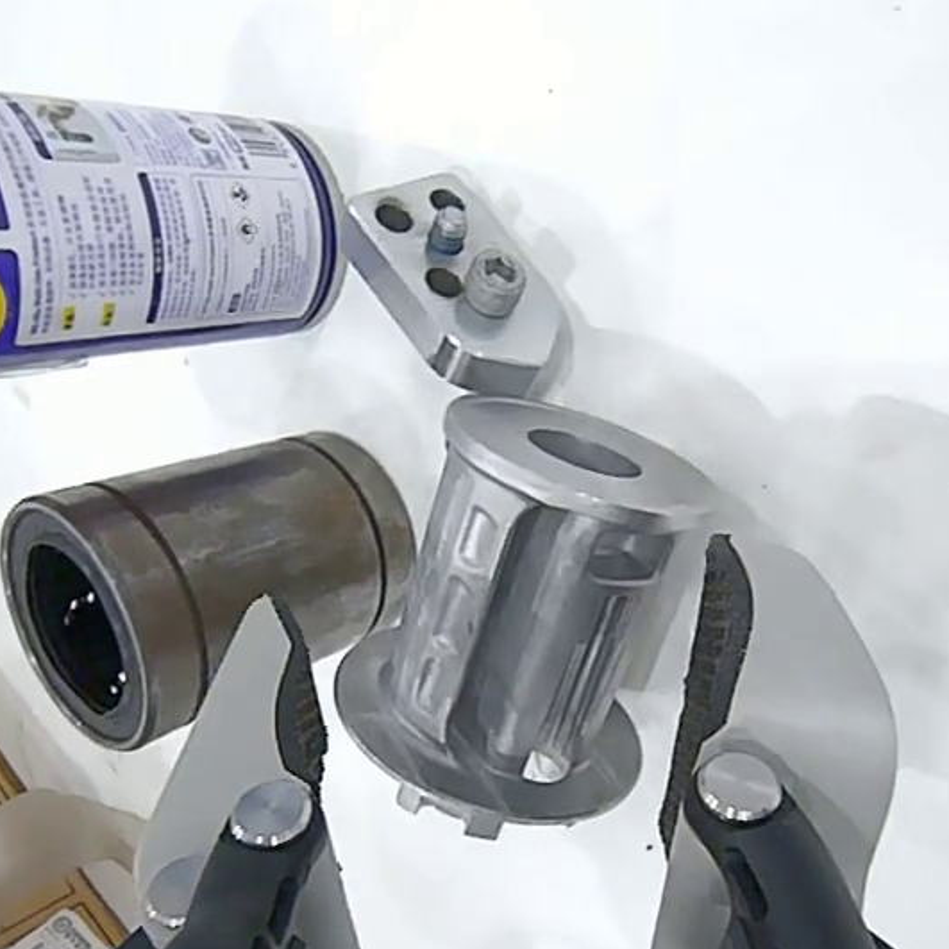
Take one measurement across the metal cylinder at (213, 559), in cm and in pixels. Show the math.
Real size ~ 8.0 cm
Opposite edges: (25, 649), (386, 477)
Size in pixels = sqrt((386 - 25)**2 + (649 - 477)**2) = 400 px
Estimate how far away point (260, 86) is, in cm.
18.2
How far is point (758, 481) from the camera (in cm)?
14.7
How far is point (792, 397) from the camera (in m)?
0.14
